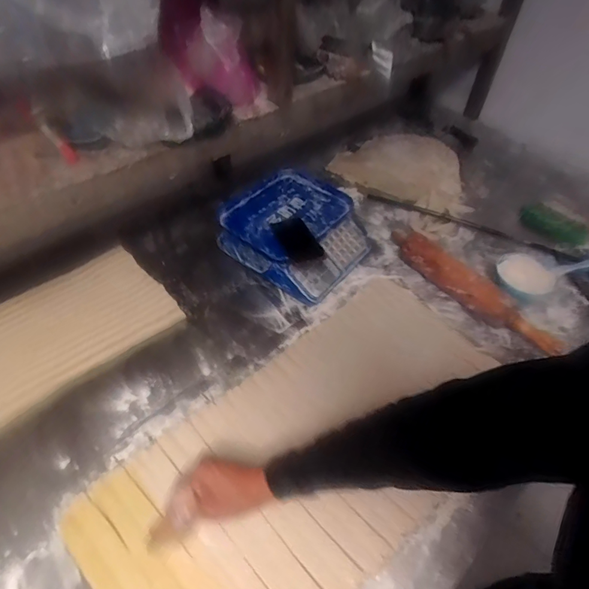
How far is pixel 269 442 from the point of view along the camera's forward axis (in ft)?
2.452

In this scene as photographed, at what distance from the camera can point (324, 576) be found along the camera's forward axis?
61.5 cm

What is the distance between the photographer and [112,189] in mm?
728

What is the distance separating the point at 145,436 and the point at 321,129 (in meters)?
1.157

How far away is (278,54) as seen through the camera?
848 mm

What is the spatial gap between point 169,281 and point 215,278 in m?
0.110

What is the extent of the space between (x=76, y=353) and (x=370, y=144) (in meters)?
1.029

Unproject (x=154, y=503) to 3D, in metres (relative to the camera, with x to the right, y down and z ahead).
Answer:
(-0.227, 0.339, 0.671)

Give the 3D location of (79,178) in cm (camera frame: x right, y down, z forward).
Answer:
(-35.5, -19.3, 68.3)

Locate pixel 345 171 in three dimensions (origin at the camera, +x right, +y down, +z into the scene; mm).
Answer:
(164, -399, 1338)

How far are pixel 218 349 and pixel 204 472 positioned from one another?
15.09 inches

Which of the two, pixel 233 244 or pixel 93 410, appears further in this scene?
pixel 233 244

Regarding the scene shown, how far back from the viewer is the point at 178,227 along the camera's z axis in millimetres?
1120

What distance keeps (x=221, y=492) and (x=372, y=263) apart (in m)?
0.753

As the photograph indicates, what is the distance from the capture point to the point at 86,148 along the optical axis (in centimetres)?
72.7

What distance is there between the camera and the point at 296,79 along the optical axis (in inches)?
40.53

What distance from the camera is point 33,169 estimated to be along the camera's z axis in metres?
0.688

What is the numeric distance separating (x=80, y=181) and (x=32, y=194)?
0.074 meters

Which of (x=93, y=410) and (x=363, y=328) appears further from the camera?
(x=363, y=328)

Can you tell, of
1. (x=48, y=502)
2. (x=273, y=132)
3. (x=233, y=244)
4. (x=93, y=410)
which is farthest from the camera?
(x=233, y=244)

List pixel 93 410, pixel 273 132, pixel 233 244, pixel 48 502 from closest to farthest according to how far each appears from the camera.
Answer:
pixel 48 502 < pixel 93 410 < pixel 273 132 < pixel 233 244

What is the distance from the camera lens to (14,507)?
2.181 ft

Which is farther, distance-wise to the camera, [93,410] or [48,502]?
[93,410]
